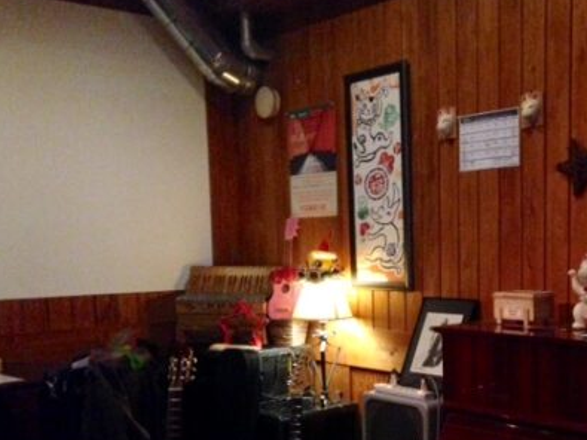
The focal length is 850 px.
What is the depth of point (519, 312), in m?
2.66
